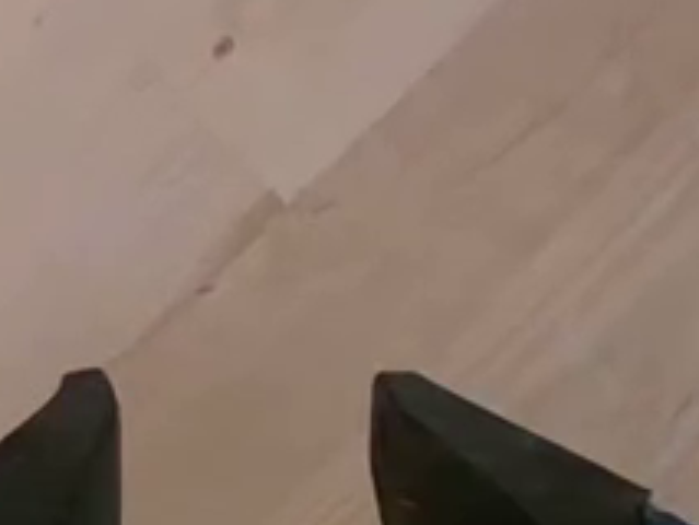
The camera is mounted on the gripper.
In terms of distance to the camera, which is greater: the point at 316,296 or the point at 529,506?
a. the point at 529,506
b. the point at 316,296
b
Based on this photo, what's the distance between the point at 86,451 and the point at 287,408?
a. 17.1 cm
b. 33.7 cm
a
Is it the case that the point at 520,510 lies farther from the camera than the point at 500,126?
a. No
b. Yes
a
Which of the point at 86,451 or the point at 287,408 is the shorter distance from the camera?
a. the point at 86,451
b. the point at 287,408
a
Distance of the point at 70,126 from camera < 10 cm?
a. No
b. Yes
a
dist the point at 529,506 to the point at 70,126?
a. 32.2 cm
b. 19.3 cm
b
